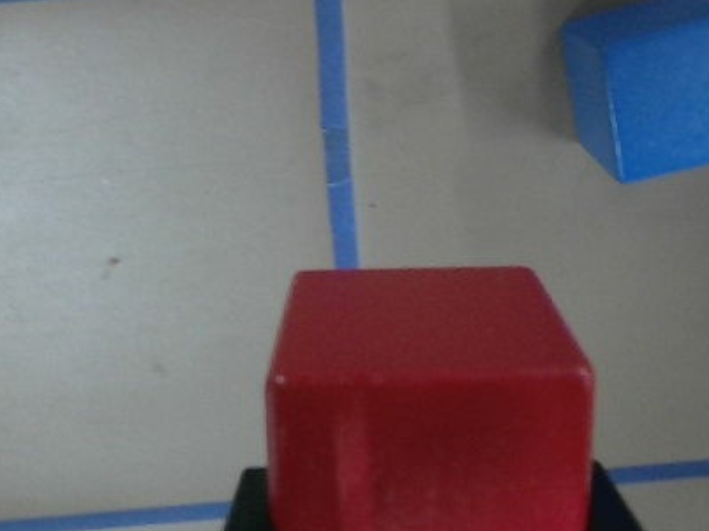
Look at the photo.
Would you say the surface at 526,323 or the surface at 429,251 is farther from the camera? the surface at 429,251
